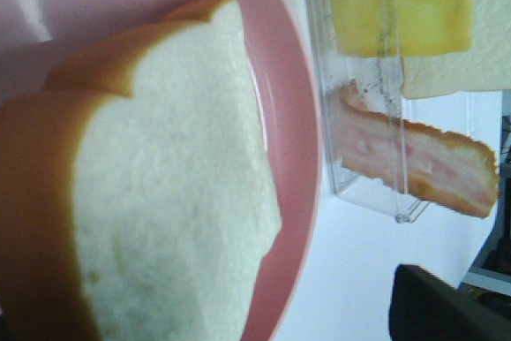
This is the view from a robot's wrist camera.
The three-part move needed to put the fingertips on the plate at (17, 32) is 3 inches left, 3 inches up and 2 inches forward.
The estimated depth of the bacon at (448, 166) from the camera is 9 inches.
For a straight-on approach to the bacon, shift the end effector 4 inches right and 0 inches up.
